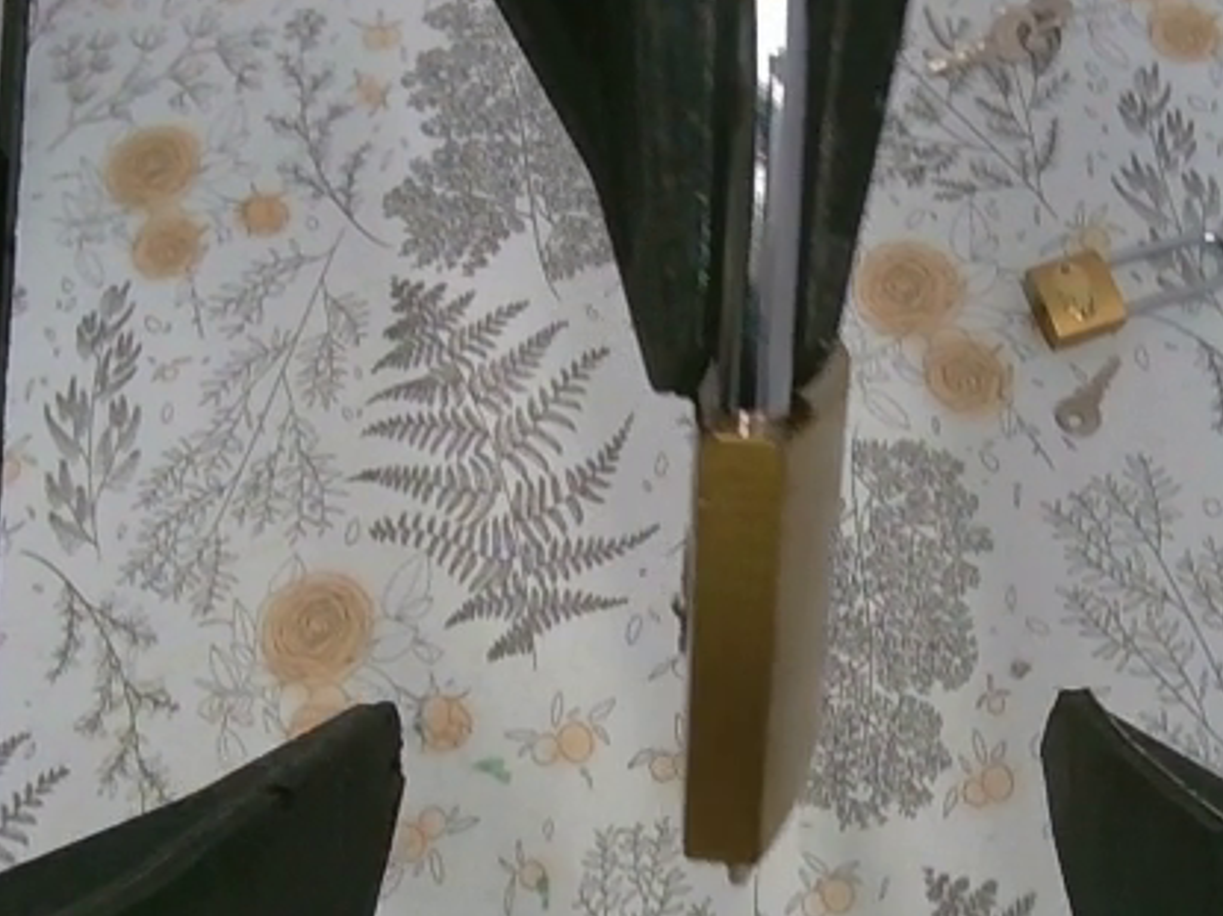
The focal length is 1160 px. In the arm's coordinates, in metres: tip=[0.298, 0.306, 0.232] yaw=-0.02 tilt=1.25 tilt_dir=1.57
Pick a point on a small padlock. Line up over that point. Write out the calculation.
Small padlock: pixel (1077, 301)
Going straight down, the gripper lands at: (724, 730)
Error right in the image ~ 0.106 m
Error up in the image ~ 0.198 m
Image right, in the arm's axes = (cos(yaw), sin(yaw)) = (cos(-0.02), sin(-0.02)) = (1.000, -0.020)
Image up, in the arm's axes = (-sin(yaw), cos(yaw)) = (0.020, 1.000)
Move = error right * image right + error up * image up = 0.106 * (1.000, -0.020) + 0.198 * (0.020, 1.000) = (0.110, 0.196) m
Goal = tip + move = (0.298, 0.306) + (0.110, 0.196) = (0.408, 0.502) m
Length of the move = sqrt(0.110**2 + 0.196**2) = 0.225 m
Already lined up (within 0.02 m)? 0.225 >= 0.02, so no
